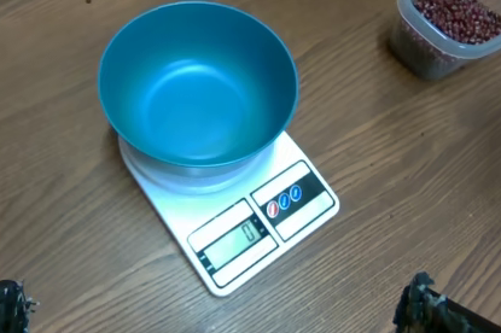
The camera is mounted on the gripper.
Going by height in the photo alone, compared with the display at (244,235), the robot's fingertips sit lower.
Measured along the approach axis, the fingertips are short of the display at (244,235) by 22.3 cm.
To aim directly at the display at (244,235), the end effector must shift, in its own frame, down.
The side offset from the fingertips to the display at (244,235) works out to 2.4 cm to the right.
